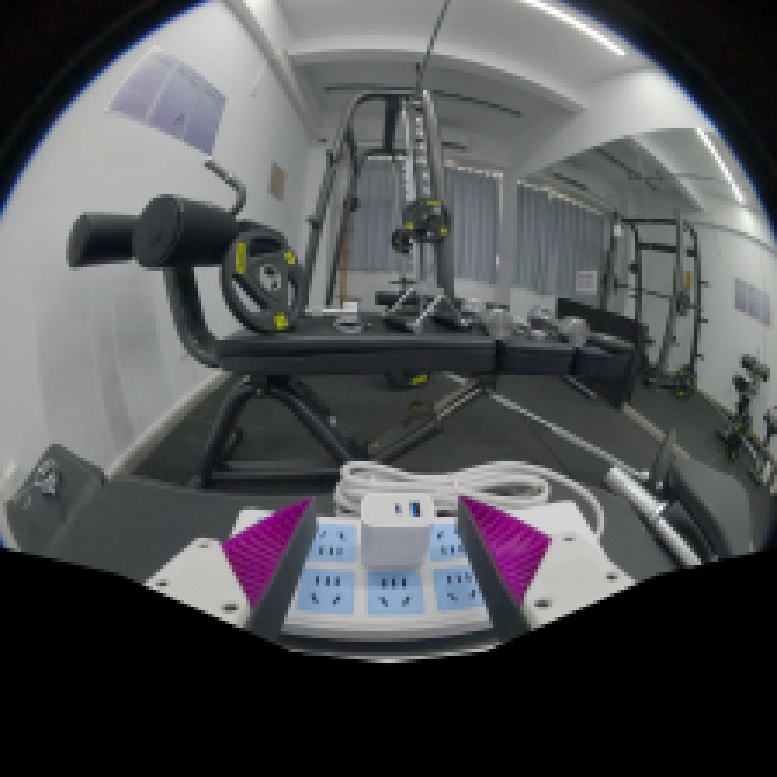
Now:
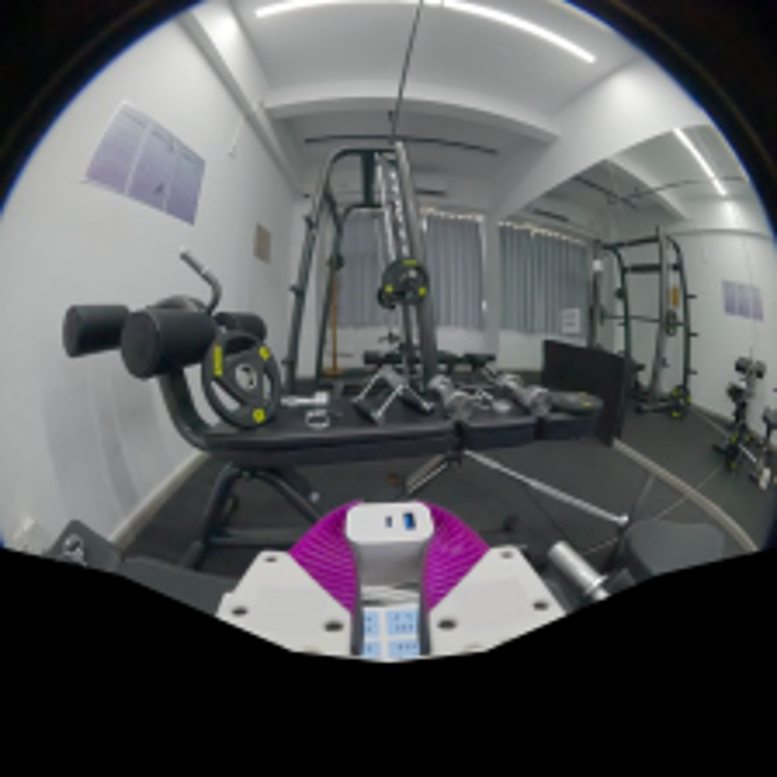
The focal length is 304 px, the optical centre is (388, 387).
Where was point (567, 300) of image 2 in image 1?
[581, 264]
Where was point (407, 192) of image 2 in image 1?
[432, 136]
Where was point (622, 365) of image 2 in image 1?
[638, 331]
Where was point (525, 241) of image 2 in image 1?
[542, 202]
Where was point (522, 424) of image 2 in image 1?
[560, 351]
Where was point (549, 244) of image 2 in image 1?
[567, 209]
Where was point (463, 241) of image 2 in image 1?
[480, 195]
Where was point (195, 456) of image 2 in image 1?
[199, 388]
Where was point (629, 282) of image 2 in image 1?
[644, 258]
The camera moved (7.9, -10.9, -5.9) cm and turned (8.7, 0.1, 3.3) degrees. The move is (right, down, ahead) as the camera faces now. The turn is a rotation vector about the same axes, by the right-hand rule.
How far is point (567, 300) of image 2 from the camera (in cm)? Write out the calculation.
In image 1: (581, 264)
Lens distortion: too large to triangulate
Estimated depth ≈ 440.9 cm
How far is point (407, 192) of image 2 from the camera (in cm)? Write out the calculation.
In image 1: (432, 136)
Lens distortion: too large to triangulate
Estimated depth ≈ 181.9 cm
